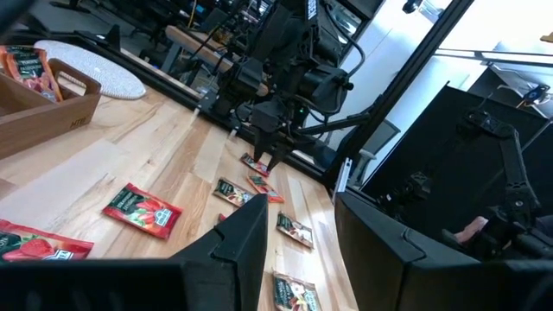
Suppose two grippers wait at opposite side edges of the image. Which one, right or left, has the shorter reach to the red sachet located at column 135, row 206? Left.
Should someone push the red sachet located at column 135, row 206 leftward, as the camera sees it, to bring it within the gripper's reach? No.
